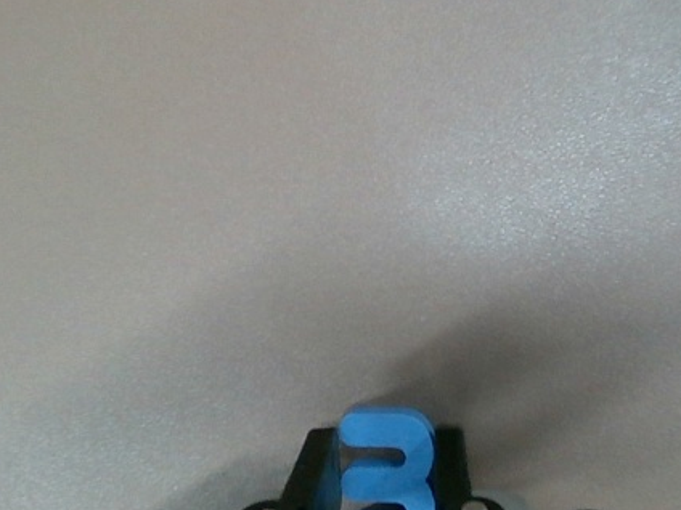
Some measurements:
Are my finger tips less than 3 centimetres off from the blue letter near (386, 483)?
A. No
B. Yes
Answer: B
